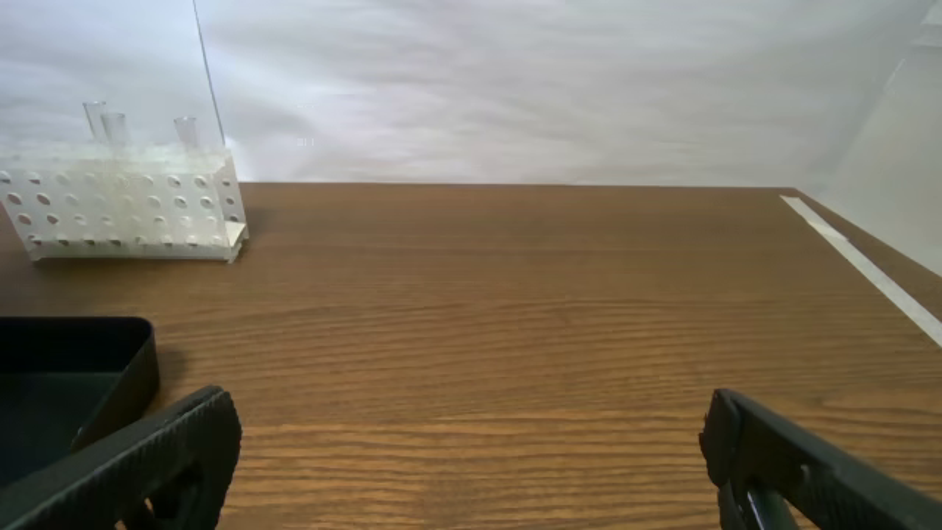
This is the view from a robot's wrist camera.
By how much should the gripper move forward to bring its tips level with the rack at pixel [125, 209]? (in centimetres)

28.5

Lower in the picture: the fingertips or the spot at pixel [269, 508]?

the spot at pixel [269, 508]

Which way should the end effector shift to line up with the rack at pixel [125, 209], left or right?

left

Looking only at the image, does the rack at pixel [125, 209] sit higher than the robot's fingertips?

yes

